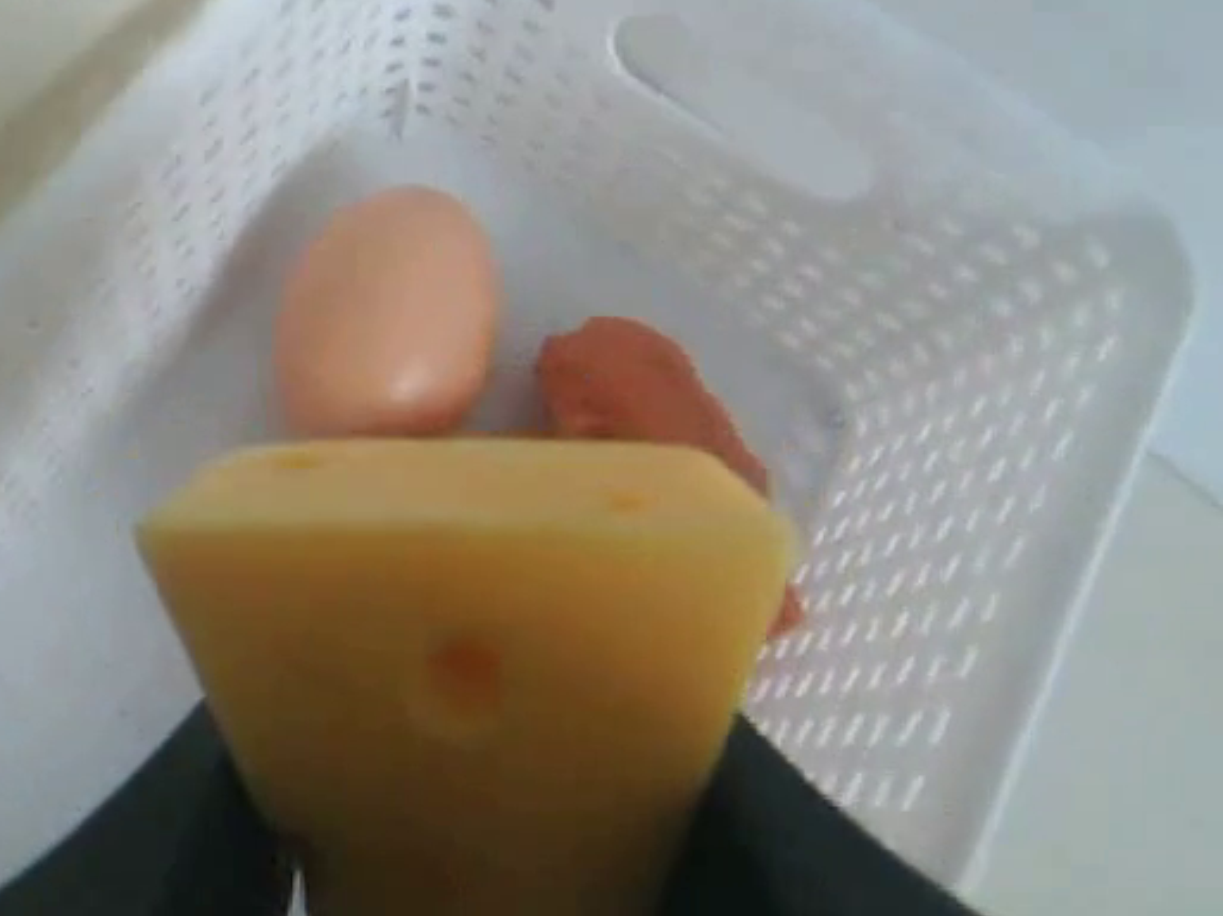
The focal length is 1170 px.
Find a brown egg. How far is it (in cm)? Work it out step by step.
Position in the image: (391, 300)
Edges: (281, 311), (496, 311)
Size in the image = 496 − 281 = 215 px
Physical size ≈ 3.9 cm
Depth = focal length × physical size ÷ size in the image = 1170 × 3.9 ÷ 215 = 21.2 cm
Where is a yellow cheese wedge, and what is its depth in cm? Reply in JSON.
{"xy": [474, 653], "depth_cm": 8.0}
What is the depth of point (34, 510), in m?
0.214
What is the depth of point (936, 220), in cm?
20.6
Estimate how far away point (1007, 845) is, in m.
0.234
